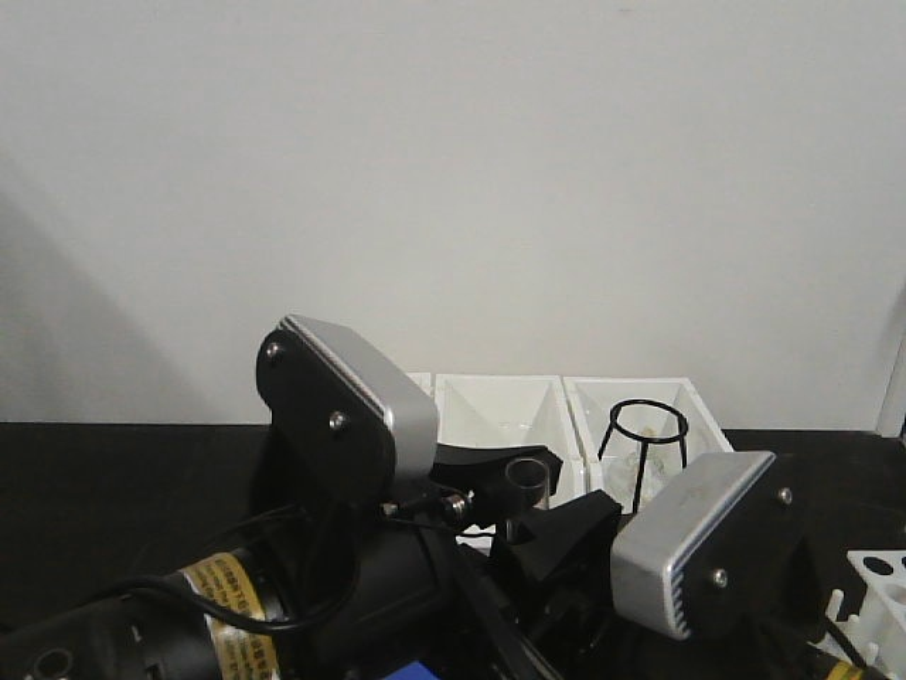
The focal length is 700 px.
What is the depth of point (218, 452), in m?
0.905
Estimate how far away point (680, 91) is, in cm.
78.4
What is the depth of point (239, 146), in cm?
81.5
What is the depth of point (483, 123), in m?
0.797
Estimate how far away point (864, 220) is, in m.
0.834
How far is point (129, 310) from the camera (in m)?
0.906
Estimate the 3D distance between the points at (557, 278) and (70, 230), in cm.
60.4
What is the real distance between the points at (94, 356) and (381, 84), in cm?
52.3
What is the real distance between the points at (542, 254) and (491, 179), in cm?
11.2
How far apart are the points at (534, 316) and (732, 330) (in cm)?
25.9
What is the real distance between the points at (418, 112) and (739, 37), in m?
0.360
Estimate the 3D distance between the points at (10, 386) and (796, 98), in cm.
105.1
